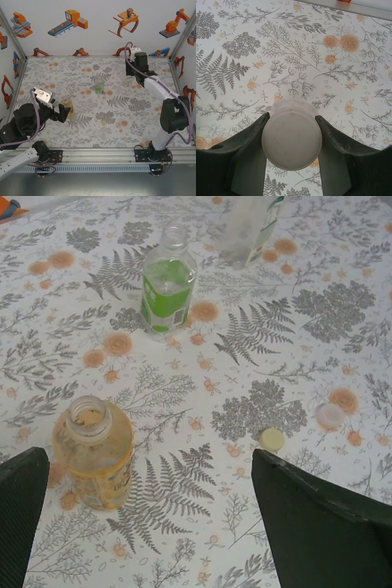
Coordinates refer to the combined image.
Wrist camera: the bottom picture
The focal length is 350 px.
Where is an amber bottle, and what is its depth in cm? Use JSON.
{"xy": [93, 450], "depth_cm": 24.5}
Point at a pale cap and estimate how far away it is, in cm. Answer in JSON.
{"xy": [329, 416], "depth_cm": 45.4}
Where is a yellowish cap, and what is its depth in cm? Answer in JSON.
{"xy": [273, 439], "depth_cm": 44.1}
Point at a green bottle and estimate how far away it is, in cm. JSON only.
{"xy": [167, 285], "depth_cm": 41.7}
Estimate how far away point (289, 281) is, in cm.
57.3
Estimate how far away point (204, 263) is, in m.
0.583
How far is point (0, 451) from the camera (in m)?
0.431
